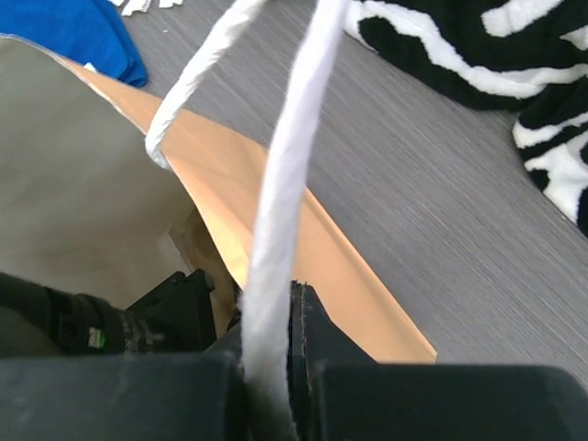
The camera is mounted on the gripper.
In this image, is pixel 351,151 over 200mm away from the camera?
yes
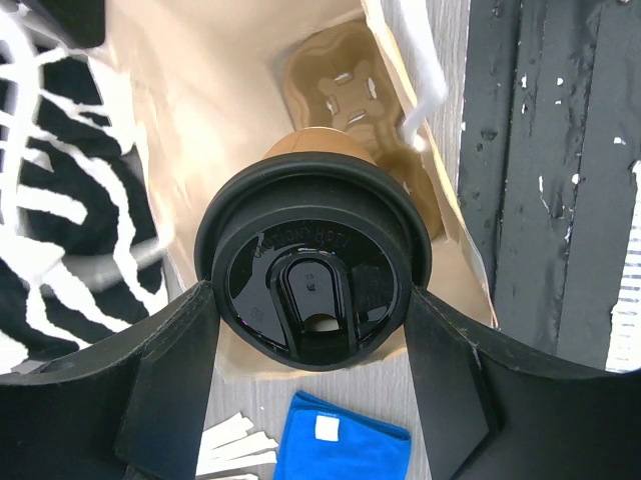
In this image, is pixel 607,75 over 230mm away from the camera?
yes
